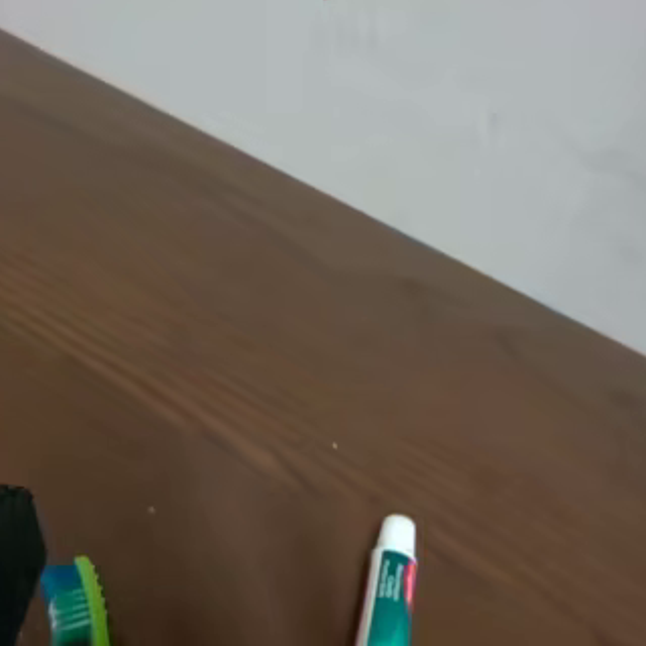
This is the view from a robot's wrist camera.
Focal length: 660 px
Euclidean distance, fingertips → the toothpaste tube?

about 20.4 cm

